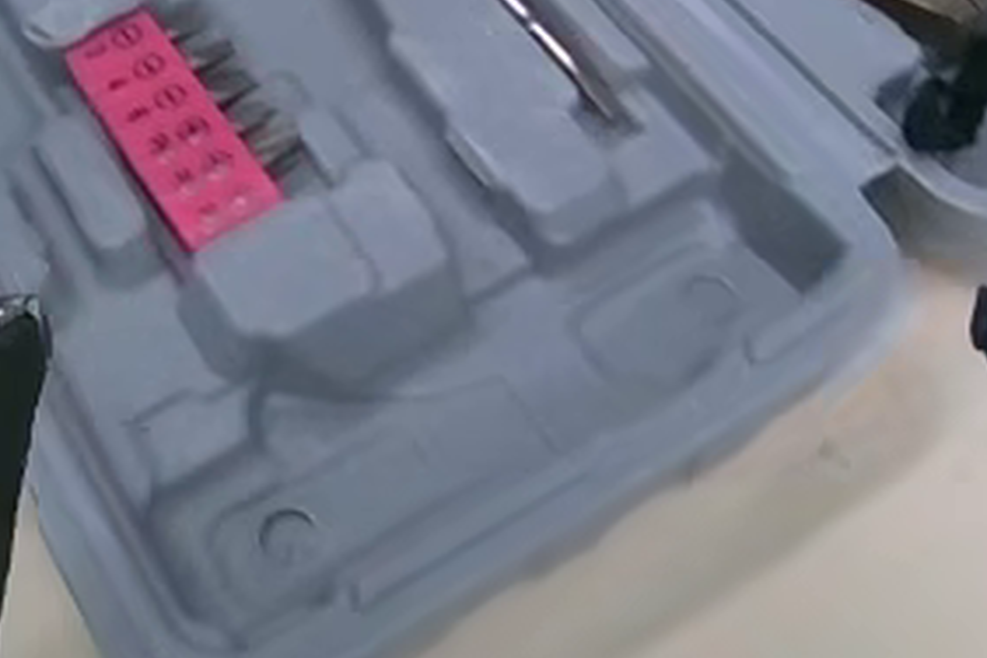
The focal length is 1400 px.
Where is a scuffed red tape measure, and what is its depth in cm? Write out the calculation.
Pixel: (176, 134)
Edge pixels: (128, 157), (212, 101)
Span in the image = √((212 − 128)² + (157 − 101)²) = 101 px
Actual span ≈ 1.5 cm
Depth = focal length × actual span ÷ span in the image = 1400 × 1.5 ÷ 101 = 20.8 cm
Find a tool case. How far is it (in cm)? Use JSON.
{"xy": [502, 316], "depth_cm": 20.1}
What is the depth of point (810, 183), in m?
0.201
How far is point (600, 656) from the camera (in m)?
0.178
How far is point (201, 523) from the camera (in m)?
0.184
